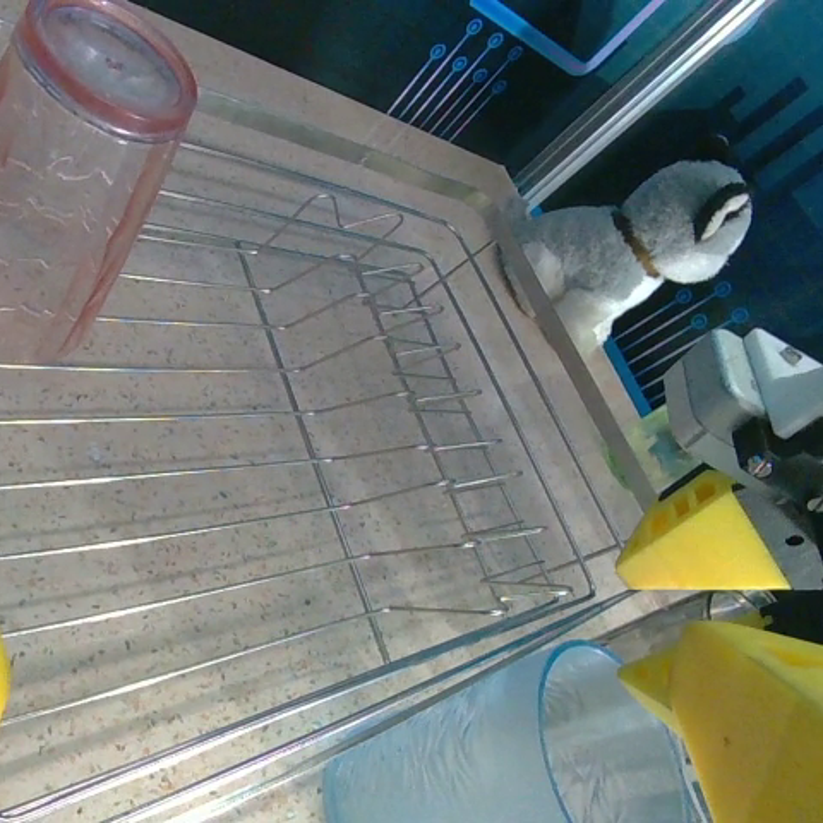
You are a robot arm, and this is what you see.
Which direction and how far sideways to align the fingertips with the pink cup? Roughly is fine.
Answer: left 10 centimetres
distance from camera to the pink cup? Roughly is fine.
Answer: 23 centimetres
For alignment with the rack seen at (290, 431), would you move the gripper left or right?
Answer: left
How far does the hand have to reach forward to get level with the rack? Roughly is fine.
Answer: 30 centimetres
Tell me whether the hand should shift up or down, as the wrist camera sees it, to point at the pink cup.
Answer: up
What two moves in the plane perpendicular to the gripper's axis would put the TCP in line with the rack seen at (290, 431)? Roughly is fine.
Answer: left 3 centimetres / down 13 centimetres
